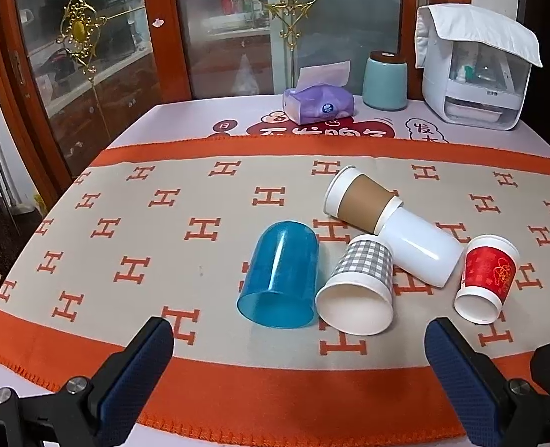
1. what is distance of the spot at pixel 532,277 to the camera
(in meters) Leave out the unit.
0.294
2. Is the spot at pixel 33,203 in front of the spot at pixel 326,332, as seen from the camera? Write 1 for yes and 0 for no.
0
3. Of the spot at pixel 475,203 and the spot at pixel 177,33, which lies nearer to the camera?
spot at pixel 475,203
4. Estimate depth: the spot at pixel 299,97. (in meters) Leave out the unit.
0.599
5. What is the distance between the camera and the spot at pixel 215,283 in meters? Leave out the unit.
0.343
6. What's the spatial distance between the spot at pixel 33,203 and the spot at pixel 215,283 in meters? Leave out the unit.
1.339
